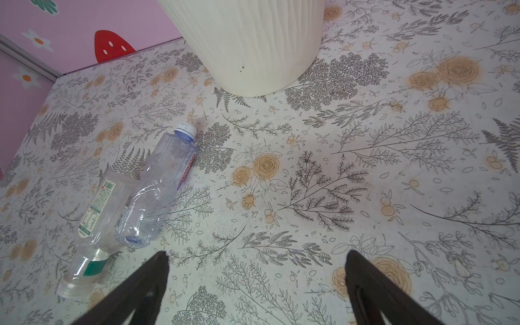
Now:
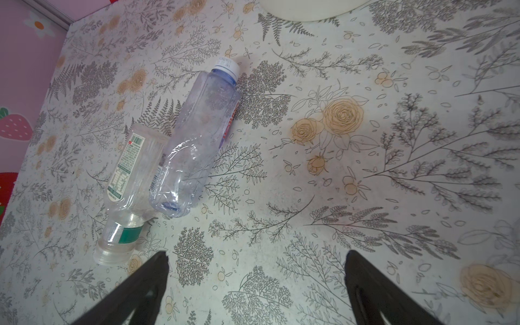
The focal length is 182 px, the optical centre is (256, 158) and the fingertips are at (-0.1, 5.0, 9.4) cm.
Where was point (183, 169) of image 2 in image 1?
[146, 207]
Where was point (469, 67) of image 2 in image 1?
[337, 135]
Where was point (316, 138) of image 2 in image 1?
[248, 181]
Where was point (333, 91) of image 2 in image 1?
[261, 147]
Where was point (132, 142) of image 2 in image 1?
[104, 187]
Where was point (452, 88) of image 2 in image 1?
[329, 149]
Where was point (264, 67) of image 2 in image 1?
[216, 127]
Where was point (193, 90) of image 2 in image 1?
[159, 144]
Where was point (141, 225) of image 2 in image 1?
[106, 259]
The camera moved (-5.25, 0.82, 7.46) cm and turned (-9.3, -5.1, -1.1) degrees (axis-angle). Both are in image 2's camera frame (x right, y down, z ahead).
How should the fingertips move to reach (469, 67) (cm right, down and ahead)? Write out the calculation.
In image 1: (337, 135)
Lens distortion: small
Corrected for the turn = (337, 135) rotated by (9.3, 5.1, 1.1) degrees = (361, 104)
Disparity in x = 361 − 469 = -108 px
Pixels from centre = 361 − 256 = 105 px
Depth = (focal length × move right − pixels from centre × move ahead) ÷ disparity = (182 × (-5.25) − 105 × 7.46) ÷ (-108) = (-955.5 − 783.3) ÷ (-108) = -1738.8 ÷ (-108) = 16.1 cm
Right of the camera ≈ 18.8 cm
Down from the camera ≈ -7.5 cm
From the fingertips = (right, down, depth) − fingertips = (18.8, -7.5, 16.1) − (-0.1, 5.0, 9.4) = (18.9, -12.5, 6.7) cm
If I closed now, would that point be between the fingertips? no
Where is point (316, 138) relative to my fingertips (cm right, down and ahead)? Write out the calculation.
In image 1: (248, 181)
Lens distortion: small
Corrected for the turn = (248, 181) rotated by (9.3, 5.1, 1.1) degrees = (264, 151)
Disparity in x = 264 − 316 = -52 px
Pixels from centre = 264 − 256 = 8 px
Depth = (focal length × move right − pixels from centre × move ahead) ÷ disparity = (182 × (-5.25) − 8 × 7.46) ÷ (-52) = (-955.5 − 59.68) ÷ (-52) = -1015.18 ÷ (-52) = 19.5 cm
Right of the camera ≈ 6.4 cm
Down from the camera ≈ -2.0 cm
From the fingertips = (right, down, depth) − fingertips = (6.4, -2.0, 19.5) − (-0.1, 5.0, 9.4) = (6.5, -7.0, 10.1) cm
If I closed now, would that point be between the fingertips? no
